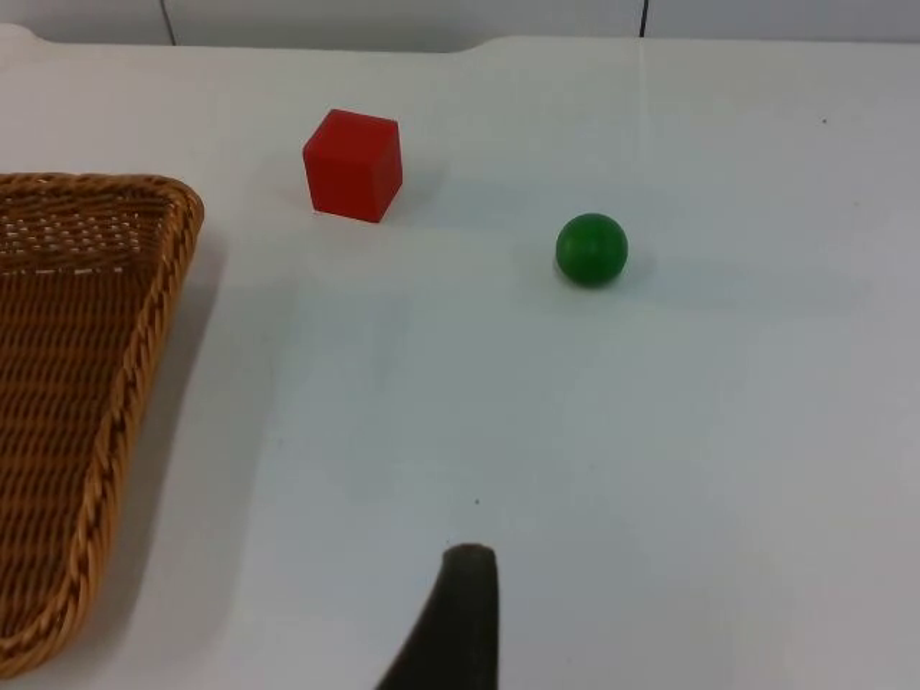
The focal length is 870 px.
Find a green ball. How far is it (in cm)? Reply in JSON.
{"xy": [592, 247], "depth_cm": 51.4}
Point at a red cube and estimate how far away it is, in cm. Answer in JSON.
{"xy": [352, 158], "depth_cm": 54.7}
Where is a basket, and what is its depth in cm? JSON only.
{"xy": [97, 247], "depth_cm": 53.3}
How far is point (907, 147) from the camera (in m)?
0.620
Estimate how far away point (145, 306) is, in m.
0.453
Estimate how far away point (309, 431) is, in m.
0.471
